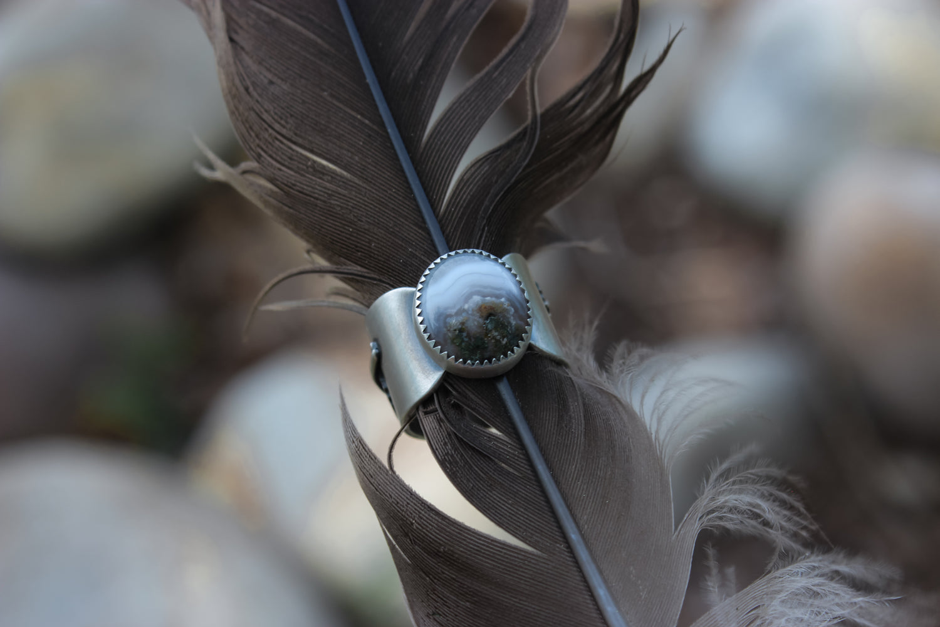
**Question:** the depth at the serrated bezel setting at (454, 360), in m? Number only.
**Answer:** 0.092

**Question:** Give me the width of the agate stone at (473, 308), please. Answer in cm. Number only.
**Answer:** 1.2

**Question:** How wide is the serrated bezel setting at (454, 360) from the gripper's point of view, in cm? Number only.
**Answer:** 1.4

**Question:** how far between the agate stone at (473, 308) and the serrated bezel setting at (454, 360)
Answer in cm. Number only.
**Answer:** 0.6

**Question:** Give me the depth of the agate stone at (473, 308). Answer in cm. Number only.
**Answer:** 9.1

